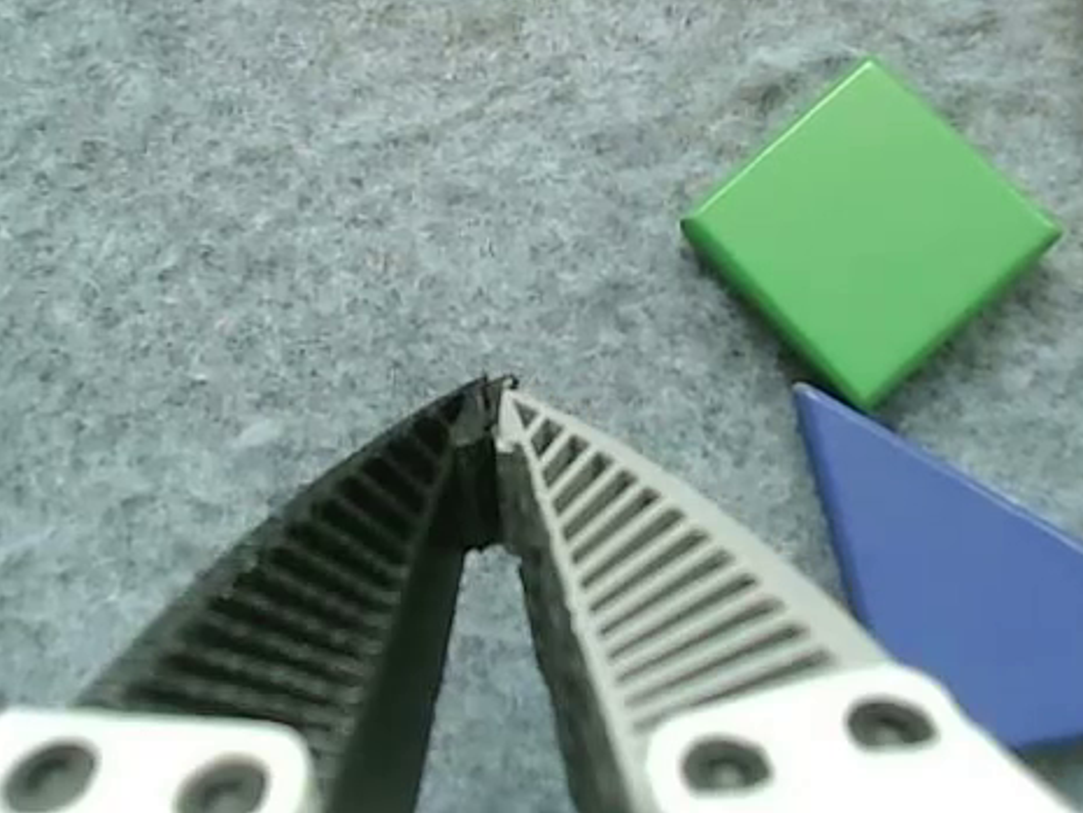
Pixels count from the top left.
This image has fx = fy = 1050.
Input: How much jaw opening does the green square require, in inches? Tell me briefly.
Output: About 1.4 inches.
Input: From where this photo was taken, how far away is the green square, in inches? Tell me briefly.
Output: That's 5.4 inches.
